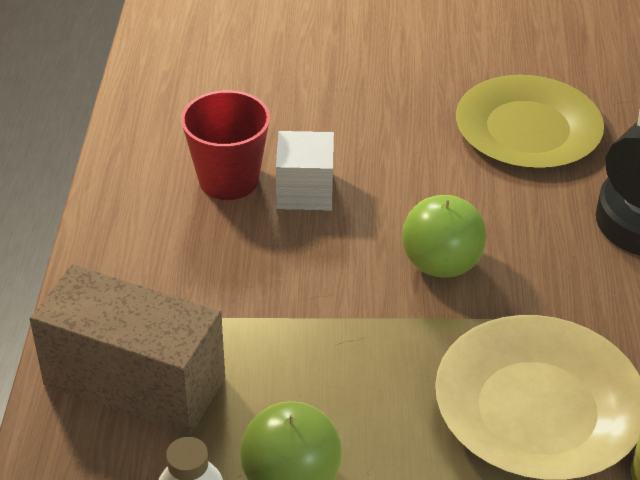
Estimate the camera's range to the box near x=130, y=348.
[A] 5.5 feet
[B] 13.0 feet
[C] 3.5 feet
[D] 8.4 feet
[C] 3.5 feet

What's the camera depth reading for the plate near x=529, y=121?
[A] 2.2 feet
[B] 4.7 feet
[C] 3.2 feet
[B] 4.7 feet

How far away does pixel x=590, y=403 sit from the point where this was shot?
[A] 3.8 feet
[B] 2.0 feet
[A] 3.8 feet

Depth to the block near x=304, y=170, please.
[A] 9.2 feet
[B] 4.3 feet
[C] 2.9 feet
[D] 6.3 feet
[B] 4.3 feet

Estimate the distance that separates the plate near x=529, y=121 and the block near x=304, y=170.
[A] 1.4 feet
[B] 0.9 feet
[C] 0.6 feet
[B] 0.9 feet

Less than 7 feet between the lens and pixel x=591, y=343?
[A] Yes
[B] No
[A] Yes

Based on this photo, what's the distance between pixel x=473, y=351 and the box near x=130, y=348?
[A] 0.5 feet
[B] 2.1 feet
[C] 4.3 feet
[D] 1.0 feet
[D] 1.0 feet

